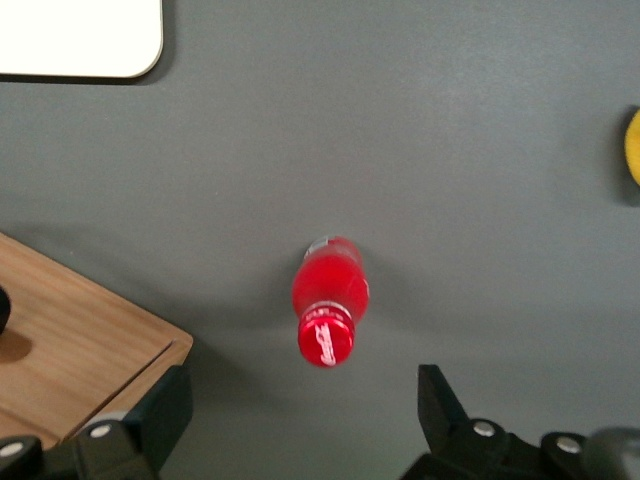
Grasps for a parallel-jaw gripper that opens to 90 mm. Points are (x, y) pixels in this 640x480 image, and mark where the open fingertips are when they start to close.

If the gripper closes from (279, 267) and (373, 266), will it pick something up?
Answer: No

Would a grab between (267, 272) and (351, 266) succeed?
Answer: No

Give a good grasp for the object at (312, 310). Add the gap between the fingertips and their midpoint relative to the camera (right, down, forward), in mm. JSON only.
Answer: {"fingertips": [[281, 316], [373, 315]], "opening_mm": 48, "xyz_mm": [1, 39, 200]}

